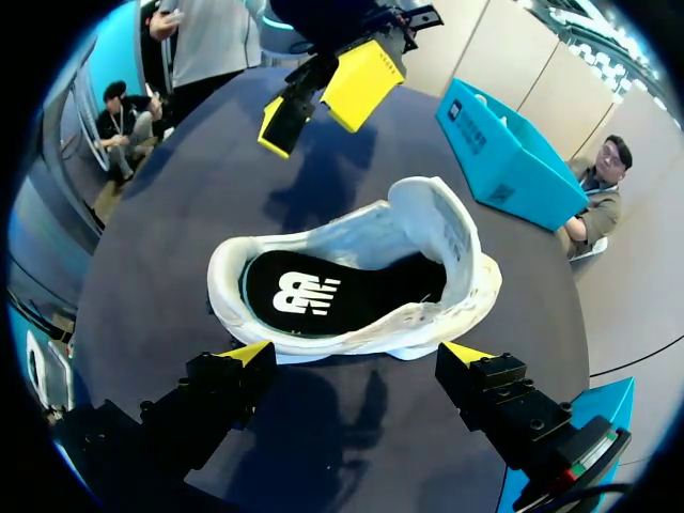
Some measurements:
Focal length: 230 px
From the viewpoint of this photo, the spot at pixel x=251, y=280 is 128 millimetres away.
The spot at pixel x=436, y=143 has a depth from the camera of 432 millimetres.
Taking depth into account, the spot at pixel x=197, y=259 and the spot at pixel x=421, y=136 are 483 millimetres apart.
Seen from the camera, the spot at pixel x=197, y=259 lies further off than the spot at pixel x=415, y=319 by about 84 millimetres.
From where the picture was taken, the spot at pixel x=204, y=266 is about 211 millimetres away.
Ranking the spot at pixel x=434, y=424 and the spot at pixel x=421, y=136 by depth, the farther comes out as the spot at pixel x=421, y=136.
